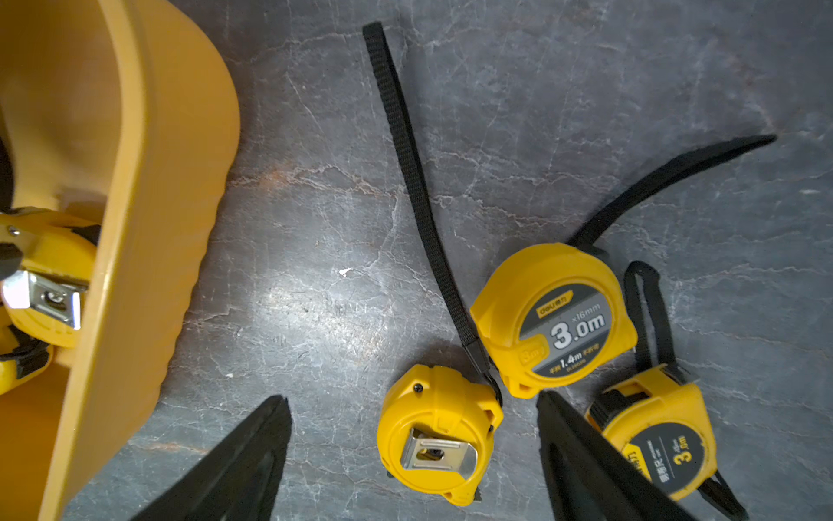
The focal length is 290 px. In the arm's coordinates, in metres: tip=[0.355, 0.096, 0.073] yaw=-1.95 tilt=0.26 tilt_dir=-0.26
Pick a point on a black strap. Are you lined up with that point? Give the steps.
Black strap: pixel (388, 85)
Where the gripper would land: (416, 325)
Offset right in the image ≈ -0.013 m
Offset up in the image ≈ 0.108 m
Image right, in the arm's axes = (cos(yaw), sin(yaw)) = (cos(-1.95), sin(-1.95)) = (-0.370, -0.929)
Image up, in the arm's axes = (-sin(yaw), cos(yaw)) = (0.929, -0.370)
Move = offset right × image right + offset up × image up = -0.013 × (-0.370, -0.929) + 0.108 × (0.929, -0.370) = (0.105, -0.028) m
Target = tip + move = (0.355, 0.096) + (0.105, -0.028) = (0.460, 0.068) m
Length of the move = √(0.105² + (-0.028)²) = 0.109 m
Lined up (within 0.02 m)? 0.109 ≥ 0.02, so no
